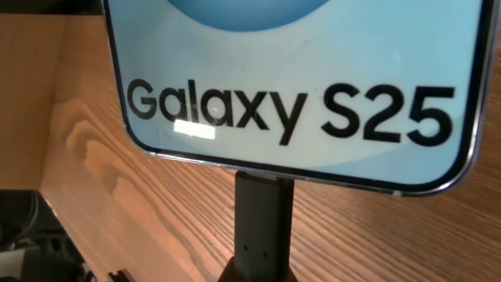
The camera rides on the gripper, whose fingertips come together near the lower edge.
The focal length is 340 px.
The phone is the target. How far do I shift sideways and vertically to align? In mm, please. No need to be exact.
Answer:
6 mm to the right / 60 mm up
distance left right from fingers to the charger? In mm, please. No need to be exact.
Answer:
1 mm to the right
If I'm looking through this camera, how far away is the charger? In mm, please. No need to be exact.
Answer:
About 74 mm
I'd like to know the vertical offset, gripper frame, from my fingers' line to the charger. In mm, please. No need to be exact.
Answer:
27 mm up
